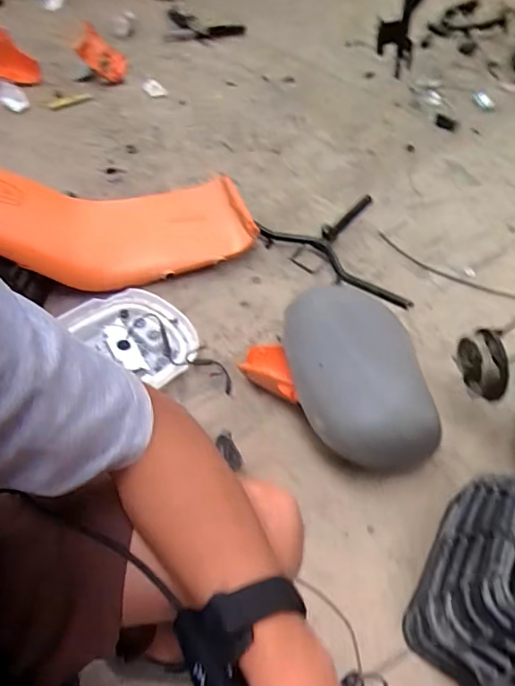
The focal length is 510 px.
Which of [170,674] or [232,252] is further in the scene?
[232,252]

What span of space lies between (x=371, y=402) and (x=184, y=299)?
1.703 feet

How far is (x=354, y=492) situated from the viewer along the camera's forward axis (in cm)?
90.0

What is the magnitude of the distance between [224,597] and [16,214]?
0.948m

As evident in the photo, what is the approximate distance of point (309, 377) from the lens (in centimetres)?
86.3

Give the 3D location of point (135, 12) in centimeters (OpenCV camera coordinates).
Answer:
(-42.9, -116.2, 175.6)

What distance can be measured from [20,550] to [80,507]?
0.182 feet

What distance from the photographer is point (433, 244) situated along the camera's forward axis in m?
1.341

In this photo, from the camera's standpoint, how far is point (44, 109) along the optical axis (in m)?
1.498

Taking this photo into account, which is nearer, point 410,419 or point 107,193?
point 410,419

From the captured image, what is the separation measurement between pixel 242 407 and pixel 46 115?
3.700 feet

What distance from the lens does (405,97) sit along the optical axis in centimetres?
170.4

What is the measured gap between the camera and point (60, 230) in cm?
106.9

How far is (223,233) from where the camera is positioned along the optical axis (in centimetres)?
114.8

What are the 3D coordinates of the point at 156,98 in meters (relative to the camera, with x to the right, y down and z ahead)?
(-0.318, -0.765, 1.574)

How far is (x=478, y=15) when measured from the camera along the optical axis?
2138 millimetres

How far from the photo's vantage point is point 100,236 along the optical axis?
109.9cm

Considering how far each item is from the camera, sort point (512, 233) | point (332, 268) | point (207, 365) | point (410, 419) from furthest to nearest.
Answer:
point (512, 233)
point (332, 268)
point (207, 365)
point (410, 419)

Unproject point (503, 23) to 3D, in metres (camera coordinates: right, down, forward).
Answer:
(1.008, -1.308, 2.101)

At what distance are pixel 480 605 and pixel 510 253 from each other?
3.137ft

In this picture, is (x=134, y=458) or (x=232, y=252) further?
(x=232, y=252)

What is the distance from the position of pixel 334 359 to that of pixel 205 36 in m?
1.437

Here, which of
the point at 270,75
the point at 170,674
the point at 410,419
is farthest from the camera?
the point at 270,75
